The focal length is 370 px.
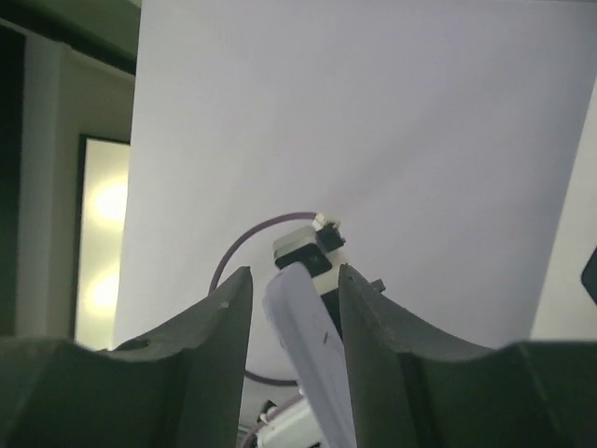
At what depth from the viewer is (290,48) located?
29.72 inches

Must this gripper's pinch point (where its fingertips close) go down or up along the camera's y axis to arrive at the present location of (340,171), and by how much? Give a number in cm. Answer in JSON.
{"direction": "up", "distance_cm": 13.8}

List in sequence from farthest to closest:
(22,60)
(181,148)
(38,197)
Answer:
(38,197) > (22,60) > (181,148)

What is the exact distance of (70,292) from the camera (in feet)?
7.347

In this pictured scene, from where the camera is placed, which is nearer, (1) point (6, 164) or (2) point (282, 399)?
(2) point (282, 399)

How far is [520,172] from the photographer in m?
0.689

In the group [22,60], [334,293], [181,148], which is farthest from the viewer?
[22,60]

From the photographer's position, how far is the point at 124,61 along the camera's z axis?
1.988 metres

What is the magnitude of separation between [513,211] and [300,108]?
1.548 ft

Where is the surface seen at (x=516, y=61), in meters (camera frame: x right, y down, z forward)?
(0.402, -0.310, 0.667)

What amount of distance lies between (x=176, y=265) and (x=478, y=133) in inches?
28.48

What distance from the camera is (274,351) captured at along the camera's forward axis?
85.7cm

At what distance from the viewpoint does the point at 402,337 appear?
75mm

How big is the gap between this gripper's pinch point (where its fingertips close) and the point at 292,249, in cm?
16.1

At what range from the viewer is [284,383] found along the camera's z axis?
0.863m

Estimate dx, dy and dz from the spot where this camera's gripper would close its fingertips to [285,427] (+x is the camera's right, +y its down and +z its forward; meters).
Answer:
(-0.016, 0.230, 0.302)

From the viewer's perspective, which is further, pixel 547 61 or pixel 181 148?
pixel 181 148

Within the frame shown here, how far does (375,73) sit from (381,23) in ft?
0.306

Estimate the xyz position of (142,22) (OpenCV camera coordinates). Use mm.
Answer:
(-361, -472, 828)

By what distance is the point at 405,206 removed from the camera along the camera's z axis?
2.446 ft

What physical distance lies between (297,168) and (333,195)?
98 millimetres

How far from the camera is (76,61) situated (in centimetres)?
181.1

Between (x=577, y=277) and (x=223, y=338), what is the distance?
2.061ft

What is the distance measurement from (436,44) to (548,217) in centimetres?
39.4

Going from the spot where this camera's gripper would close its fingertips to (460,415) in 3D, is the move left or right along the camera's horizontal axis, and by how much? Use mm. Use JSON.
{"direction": "right", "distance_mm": 21}

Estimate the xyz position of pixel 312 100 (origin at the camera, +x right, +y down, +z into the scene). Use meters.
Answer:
(0.028, -0.268, 0.759)
